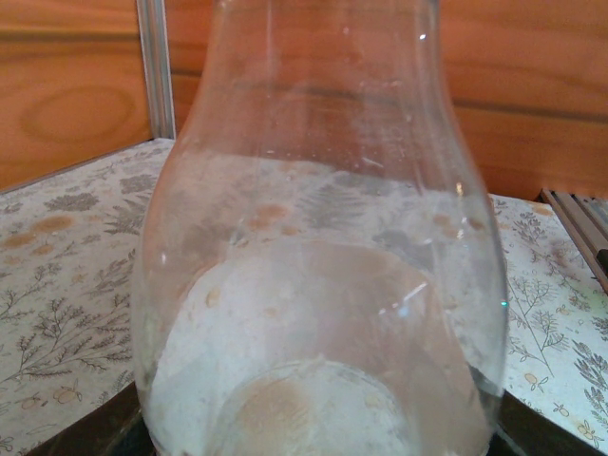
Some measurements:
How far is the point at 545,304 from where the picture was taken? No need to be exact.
34 centimeters

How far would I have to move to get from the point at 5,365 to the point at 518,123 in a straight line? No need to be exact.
68 centimeters

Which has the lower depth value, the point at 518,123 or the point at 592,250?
The point at 592,250

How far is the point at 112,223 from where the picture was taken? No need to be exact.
43 centimeters

